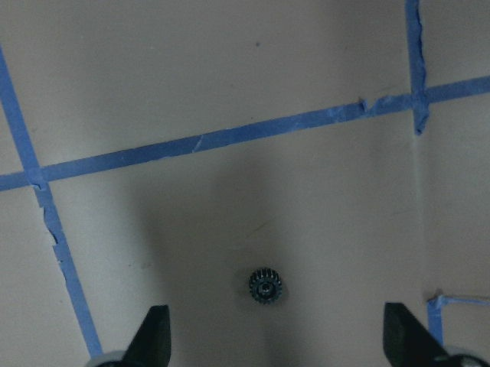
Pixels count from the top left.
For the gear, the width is 0.021 m.
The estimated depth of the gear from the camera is 0.240 m.
